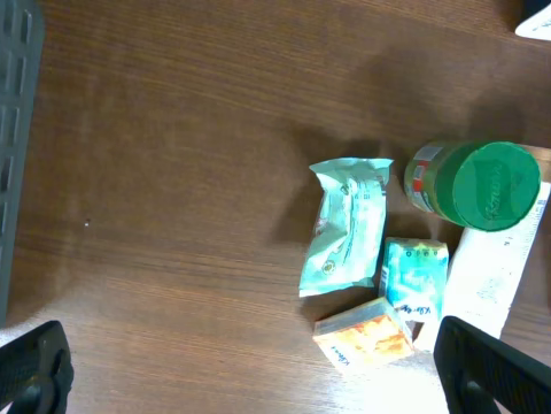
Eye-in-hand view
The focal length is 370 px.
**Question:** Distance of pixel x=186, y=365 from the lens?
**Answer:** 0.368 m.

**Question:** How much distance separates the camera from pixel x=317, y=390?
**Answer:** 0.386 m.

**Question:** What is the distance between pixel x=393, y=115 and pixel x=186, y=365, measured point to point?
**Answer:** 0.311 m.

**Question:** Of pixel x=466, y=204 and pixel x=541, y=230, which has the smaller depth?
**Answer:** Pixel x=466, y=204.

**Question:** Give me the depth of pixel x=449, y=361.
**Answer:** 0.090 m.

